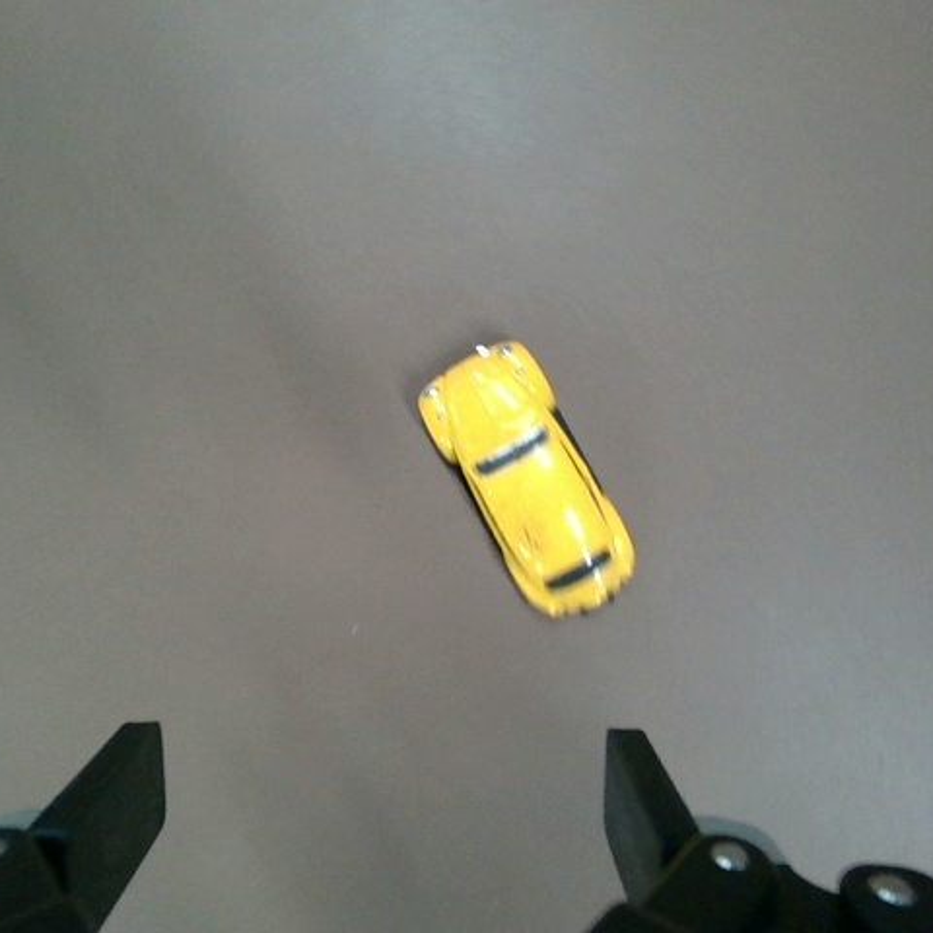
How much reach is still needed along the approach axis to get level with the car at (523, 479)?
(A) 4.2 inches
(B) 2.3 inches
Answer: (A)
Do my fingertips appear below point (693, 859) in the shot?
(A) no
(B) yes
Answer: (A)
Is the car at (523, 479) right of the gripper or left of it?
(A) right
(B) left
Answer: (A)
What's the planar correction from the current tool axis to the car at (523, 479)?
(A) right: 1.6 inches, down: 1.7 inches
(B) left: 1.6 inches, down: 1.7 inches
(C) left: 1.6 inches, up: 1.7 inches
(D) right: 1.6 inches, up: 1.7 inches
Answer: (D)
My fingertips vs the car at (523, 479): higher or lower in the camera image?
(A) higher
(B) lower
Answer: (B)
